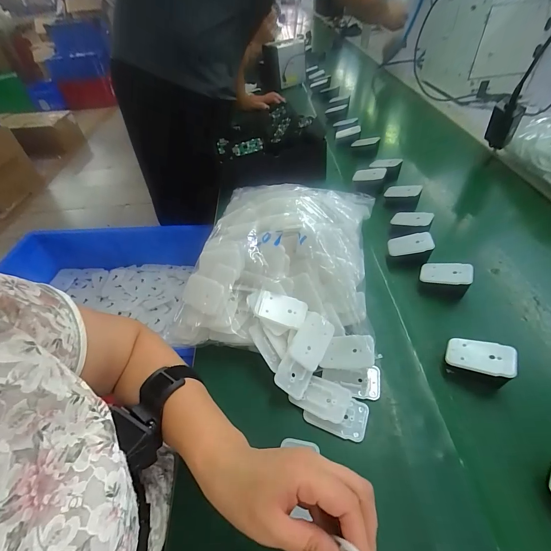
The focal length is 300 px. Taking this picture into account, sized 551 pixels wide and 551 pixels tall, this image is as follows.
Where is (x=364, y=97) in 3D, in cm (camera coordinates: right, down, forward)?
(44.2, -88.5, 148.2)

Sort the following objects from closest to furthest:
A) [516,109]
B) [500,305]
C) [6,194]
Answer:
[500,305], [516,109], [6,194]

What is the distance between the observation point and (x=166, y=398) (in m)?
0.282

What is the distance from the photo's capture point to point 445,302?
451 millimetres

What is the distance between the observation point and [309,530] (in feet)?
0.653

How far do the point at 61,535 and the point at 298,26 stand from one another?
255.2 cm

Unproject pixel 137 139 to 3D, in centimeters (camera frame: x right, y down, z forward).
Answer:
(-33.9, -33.4, 73.6)

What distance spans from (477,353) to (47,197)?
2280mm

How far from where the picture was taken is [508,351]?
342mm

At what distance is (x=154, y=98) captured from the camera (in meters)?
0.663

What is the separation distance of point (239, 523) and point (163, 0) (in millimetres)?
991

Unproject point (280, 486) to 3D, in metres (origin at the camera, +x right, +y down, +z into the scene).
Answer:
(0.004, 0.144, 0.205)

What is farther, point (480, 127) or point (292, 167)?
point (480, 127)

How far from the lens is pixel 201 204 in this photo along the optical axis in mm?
786

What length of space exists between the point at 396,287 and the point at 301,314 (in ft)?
0.603

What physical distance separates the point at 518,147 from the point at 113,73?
0.890 metres

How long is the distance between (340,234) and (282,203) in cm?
9.7

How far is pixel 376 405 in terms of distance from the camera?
351 millimetres

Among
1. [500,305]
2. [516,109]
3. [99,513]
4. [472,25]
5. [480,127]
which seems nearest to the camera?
[99,513]

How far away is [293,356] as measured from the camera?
0.367 metres

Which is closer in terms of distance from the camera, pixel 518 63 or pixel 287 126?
pixel 287 126

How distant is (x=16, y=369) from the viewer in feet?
0.559

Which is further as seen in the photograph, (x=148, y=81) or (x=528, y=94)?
(x=528, y=94)
